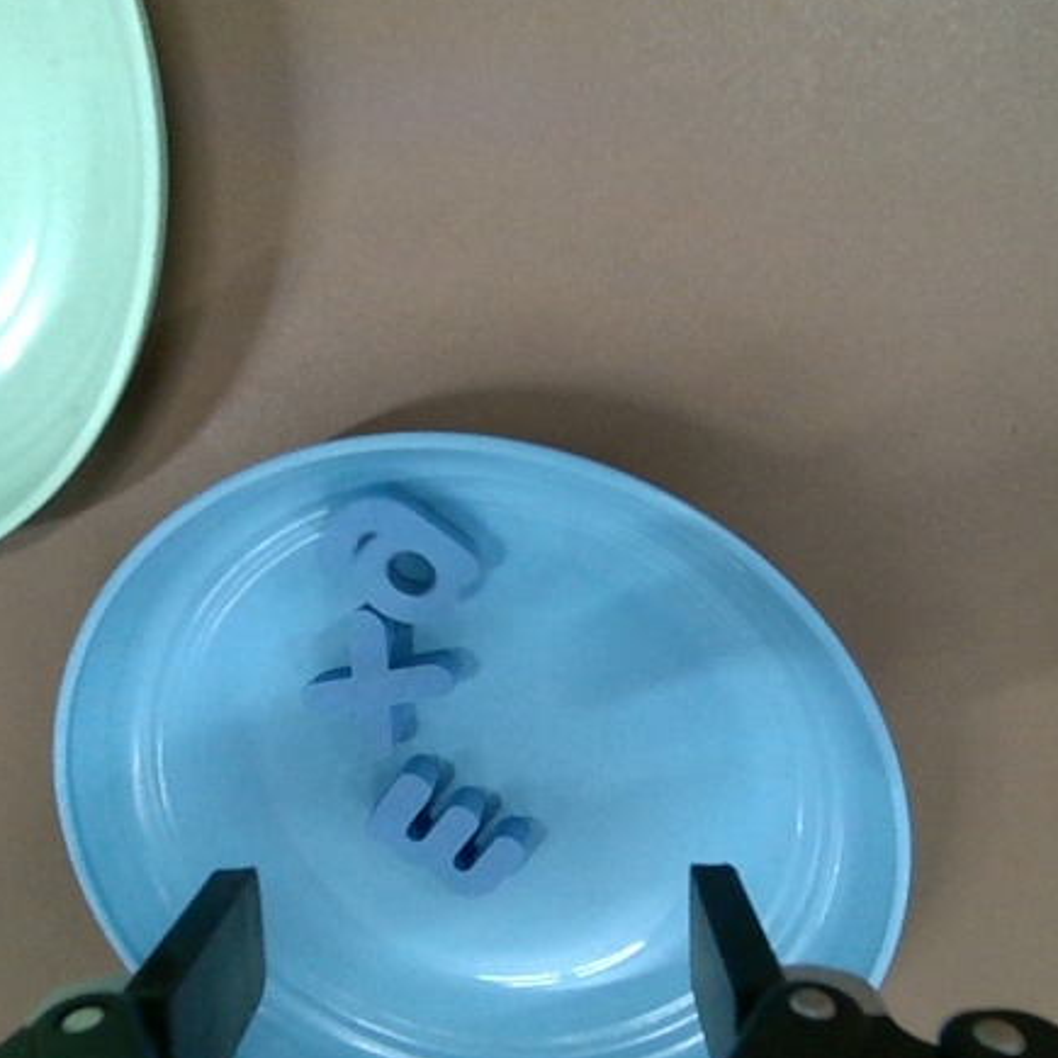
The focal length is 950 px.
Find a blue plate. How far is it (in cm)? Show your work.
Location: (655, 706)
Opposite edges: (57, 783), (901, 783)
Span in the image = 901 − 57 = 844 px
True span ≈ 19.5 cm
Depth = focal length × true span ÷ span in the image = 950 × 19.5 ÷ 844 = 21.9 cm
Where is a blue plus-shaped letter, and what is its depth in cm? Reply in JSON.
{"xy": [378, 694], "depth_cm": 22.3}
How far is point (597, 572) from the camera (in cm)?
20.6
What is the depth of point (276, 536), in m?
0.211
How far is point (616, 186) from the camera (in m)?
0.187
